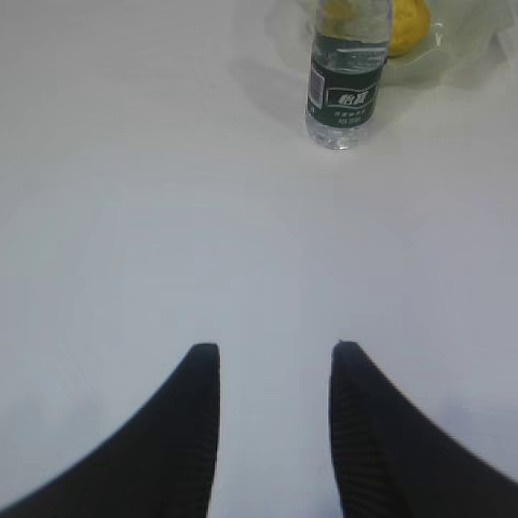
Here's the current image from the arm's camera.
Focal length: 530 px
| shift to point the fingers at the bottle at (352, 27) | 0.059 m right; 0.078 m up |
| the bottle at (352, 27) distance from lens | 0.388 m |
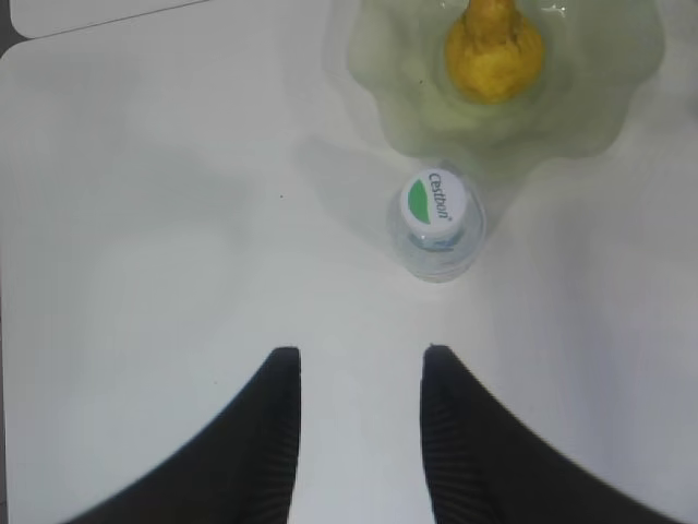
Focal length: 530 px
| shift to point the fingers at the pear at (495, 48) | 0.097 m right; 0.065 m up |
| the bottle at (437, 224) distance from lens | 0.249 m |
